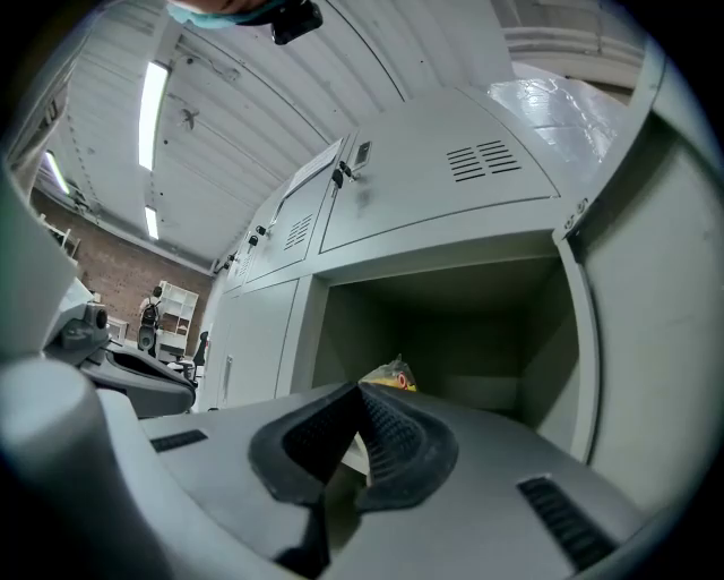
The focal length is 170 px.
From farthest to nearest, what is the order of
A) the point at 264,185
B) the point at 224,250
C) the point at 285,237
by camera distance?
the point at 224,250, the point at 264,185, the point at 285,237

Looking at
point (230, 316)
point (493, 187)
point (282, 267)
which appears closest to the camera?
point (493, 187)

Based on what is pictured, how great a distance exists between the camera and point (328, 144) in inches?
46.38

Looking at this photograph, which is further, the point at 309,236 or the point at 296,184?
the point at 296,184

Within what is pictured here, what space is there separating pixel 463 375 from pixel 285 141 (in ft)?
6.37

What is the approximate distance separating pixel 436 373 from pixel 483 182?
0.45m

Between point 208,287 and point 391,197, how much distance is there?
4.39 meters

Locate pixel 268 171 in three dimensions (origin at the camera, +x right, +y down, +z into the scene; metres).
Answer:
(-0.948, -1.236, 1.389)

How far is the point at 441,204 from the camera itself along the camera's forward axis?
0.14 m

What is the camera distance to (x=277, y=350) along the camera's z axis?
0.663ft

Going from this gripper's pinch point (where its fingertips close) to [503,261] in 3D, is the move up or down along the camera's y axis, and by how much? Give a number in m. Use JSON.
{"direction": "up", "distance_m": 0.079}

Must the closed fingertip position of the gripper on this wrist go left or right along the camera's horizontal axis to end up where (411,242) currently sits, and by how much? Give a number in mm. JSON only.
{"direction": "right", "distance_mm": 49}

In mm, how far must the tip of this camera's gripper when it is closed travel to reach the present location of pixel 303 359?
99

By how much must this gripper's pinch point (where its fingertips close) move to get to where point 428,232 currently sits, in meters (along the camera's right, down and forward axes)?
(0.062, -0.105, 0.028)

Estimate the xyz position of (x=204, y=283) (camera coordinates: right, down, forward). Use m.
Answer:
(-3.410, -0.221, 2.915)

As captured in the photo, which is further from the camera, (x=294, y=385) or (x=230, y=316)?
(x=230, y=316)

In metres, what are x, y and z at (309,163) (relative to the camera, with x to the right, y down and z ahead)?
(-0.164, -0.403, 0.443)

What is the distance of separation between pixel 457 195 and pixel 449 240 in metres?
0.05

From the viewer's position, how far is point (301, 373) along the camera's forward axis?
17.8 centimetres

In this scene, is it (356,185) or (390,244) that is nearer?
(390,244)

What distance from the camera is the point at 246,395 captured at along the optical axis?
0.717ft

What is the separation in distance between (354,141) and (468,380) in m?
0.64

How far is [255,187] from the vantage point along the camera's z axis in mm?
1556

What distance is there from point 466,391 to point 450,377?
0.05 metres

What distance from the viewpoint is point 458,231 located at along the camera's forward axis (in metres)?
0.12

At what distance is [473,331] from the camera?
15.86 inches

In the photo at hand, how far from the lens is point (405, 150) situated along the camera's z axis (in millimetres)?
197
